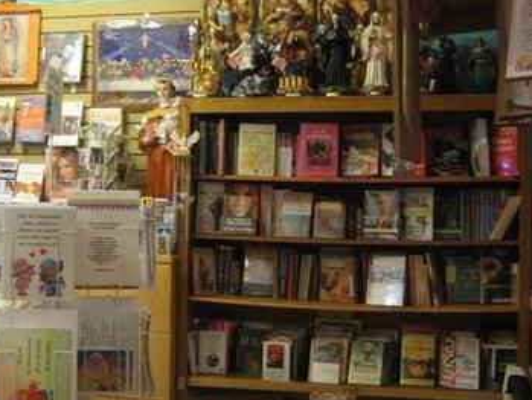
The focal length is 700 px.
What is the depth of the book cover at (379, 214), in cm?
364.3
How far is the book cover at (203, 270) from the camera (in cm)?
378.7
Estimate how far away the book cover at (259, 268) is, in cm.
379.5
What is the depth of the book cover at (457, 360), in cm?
354.9
